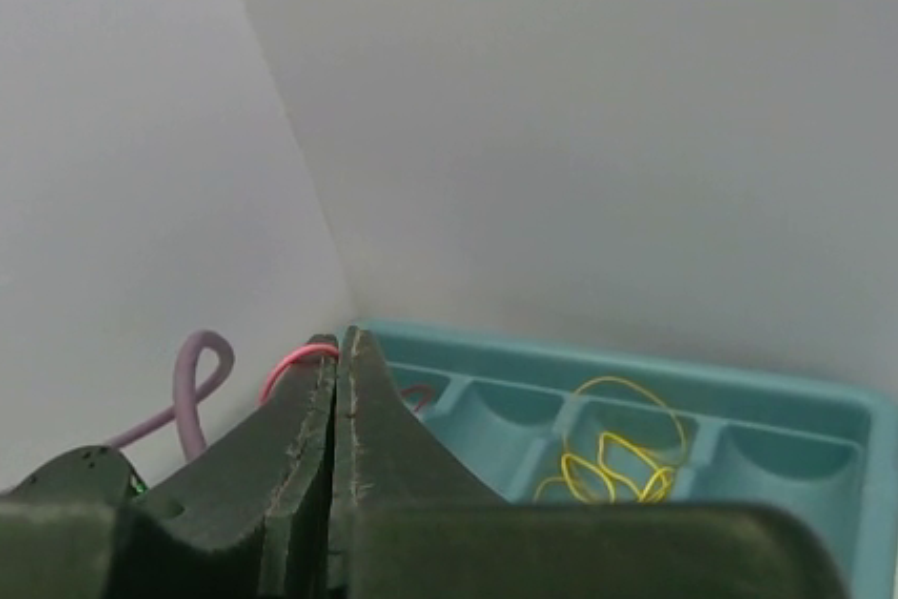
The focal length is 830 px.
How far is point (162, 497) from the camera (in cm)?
7.9
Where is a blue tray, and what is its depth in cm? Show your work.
Position in the image: (800, 446)
Endpoints: (397, 321), (896, 533)
Apparent size = √((896 − 397)² + (533 − 321)²) = 542 px
Actual size ≈ 47.1 cm
Depth = focal length × actual size / apparent size = 830 × 47.1 / 542 = 72.1 cm
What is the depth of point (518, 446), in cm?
79.1
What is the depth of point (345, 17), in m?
0.775
